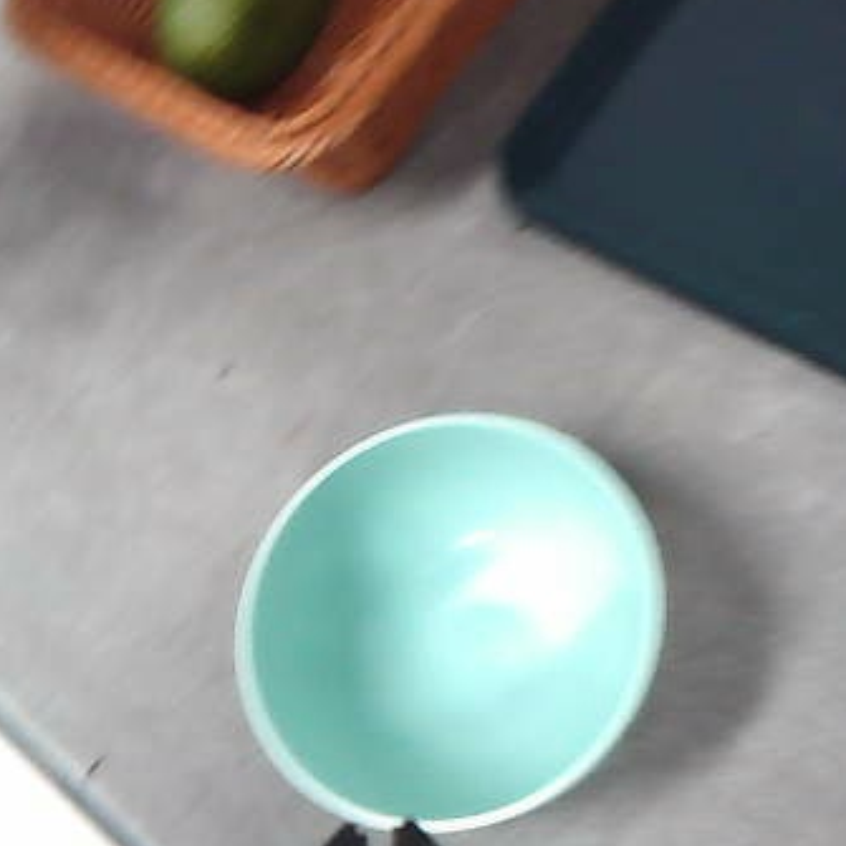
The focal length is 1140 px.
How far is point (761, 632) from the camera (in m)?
0.33
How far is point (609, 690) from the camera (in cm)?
31.3
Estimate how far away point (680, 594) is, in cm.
34.4
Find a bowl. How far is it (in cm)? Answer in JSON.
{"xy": [453, 619], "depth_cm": 36.4}
